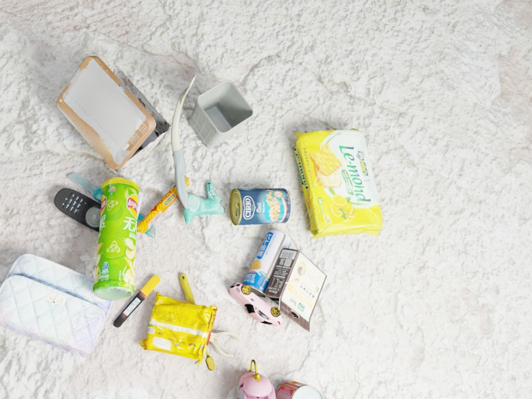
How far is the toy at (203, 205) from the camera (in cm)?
103.6
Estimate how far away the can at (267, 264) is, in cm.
102.4
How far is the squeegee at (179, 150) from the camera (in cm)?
98.8
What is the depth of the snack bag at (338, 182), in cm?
109.4
